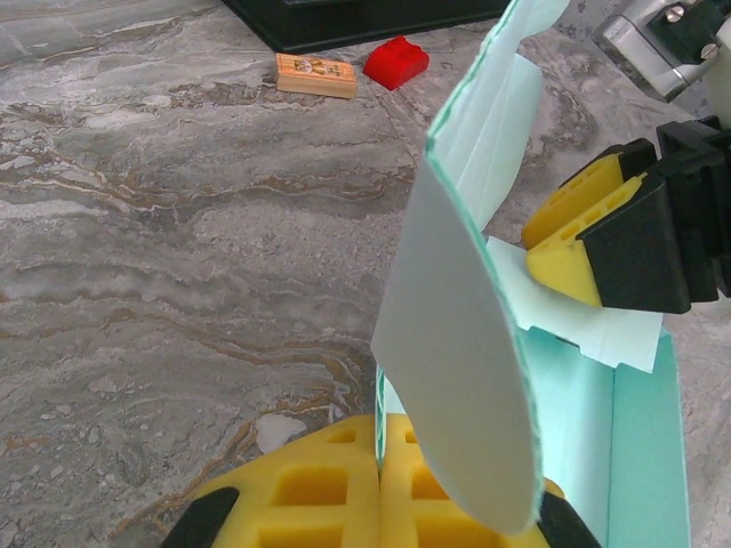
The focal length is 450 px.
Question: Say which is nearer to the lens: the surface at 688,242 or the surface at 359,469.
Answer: The nearer one is the surface at 359,469.

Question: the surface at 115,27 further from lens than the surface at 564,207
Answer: yes

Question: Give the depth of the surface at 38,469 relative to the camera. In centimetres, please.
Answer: That's 16.6 cm.

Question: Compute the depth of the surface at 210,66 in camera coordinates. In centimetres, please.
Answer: 33.4 cm or so.

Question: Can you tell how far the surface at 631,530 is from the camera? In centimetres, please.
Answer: Approximately 19.7 cm.

